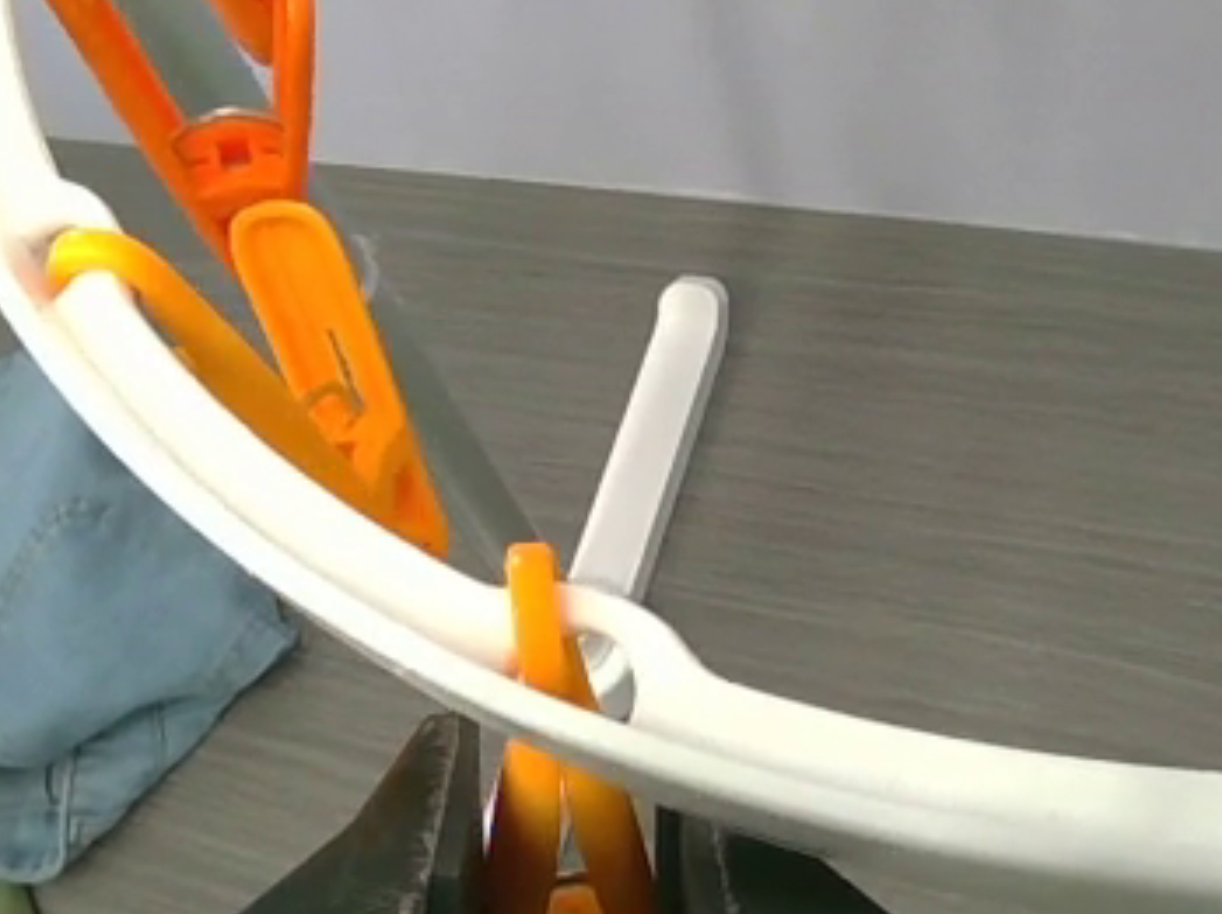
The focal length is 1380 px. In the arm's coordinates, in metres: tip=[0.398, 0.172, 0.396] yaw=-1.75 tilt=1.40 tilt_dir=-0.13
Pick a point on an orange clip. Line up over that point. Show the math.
Orange clip: pixel (565, 898)
Spot straight below the gripper: (595, 762)
Offset right in the image ~ 0.003 m
Offset up in the image ~ -0.021 m
Image right, in the arm's axes = (cos(yaw), sin(yaw)) = (cos(-1.75), sin(-1.75)) = (-0.178, -0.984)
Image up, in the arm's axes = (-sin(yaw), cos(yaw)) = (0.984, -0.178)
Move = offset right * image right + offset up * image up = 0.003 * (-0.178, -0.984) + (-0.021) * (0.984, -0.178) = (-0.021, 0.001) m
Goal = tip + move = (0.398, 0.172) + (-0.021, 0.001) = (0.377, 0.173) m
Distance to move = sqrt((-0.021)**2 + 0.001**2) = 0.021 m
Lined up to begin with (within 0.02 m)? 0.021 >= 0.02, so no
